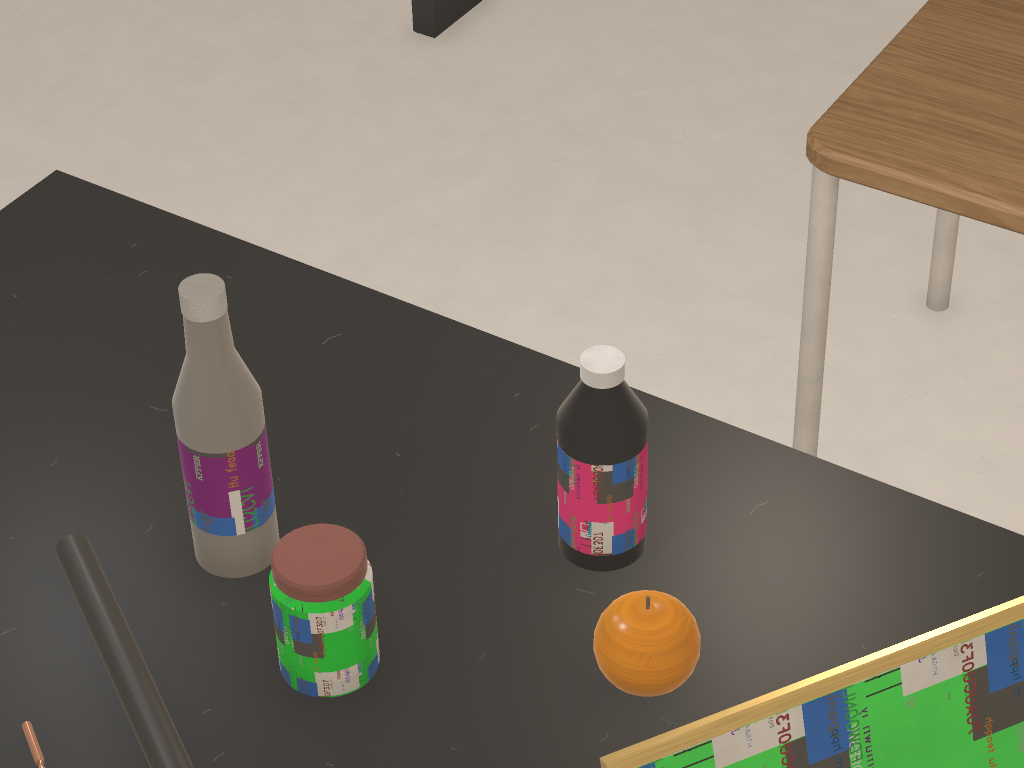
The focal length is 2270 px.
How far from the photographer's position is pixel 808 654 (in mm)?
1512

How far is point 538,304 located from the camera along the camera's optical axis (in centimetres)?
284.9

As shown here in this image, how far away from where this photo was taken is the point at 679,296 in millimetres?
2855

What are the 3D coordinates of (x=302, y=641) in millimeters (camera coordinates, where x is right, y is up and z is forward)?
(-134, -165, 1454)

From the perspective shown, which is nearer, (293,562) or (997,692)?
(997,692)

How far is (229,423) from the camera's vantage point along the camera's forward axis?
4.906 ft

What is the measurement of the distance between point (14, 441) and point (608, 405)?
0.481 meters

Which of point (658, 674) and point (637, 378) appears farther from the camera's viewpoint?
point (637, 378)

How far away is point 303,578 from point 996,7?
1356mm

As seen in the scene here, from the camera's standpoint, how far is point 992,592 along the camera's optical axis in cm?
155.3

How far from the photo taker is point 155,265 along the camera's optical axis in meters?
1.869

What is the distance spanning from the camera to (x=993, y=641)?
4.045ft

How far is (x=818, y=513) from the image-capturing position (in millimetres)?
1618

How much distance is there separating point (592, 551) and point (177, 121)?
1.781 metres

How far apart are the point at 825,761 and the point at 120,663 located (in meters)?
0.506

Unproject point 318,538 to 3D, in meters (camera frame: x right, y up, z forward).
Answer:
(-0.124, -0.099, 1.459)

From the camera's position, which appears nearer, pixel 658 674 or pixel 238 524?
pixel 658 674
